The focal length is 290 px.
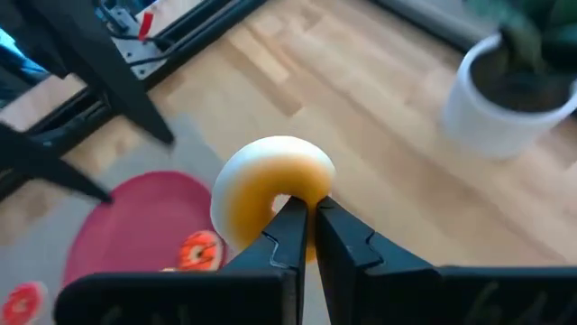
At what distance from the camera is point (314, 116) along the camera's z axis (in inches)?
14.81

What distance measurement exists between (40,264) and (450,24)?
0.613 metres

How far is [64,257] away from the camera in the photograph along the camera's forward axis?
1.197 ft

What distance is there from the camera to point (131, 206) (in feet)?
1.179

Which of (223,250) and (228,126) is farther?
(228,126)

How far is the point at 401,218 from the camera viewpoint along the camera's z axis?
0.302 metres

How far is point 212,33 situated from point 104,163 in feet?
0.842

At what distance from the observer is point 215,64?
452 millimetres

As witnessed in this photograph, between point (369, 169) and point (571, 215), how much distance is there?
18.7cm

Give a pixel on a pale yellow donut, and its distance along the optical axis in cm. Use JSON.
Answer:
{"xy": [270, 184], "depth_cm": 9.7}

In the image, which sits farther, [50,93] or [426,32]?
[50,93]

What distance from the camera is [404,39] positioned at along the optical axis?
0.398m

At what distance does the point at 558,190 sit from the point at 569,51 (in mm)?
154

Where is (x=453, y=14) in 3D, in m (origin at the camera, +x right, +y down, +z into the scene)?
(0.224, -0.198, 0.390)

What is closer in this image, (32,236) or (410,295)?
(410,295)

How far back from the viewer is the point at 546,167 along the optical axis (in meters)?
0.292

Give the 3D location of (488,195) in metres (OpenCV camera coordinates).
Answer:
(0.203, 0.034, 0.293)

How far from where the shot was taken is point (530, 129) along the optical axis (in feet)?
0.829
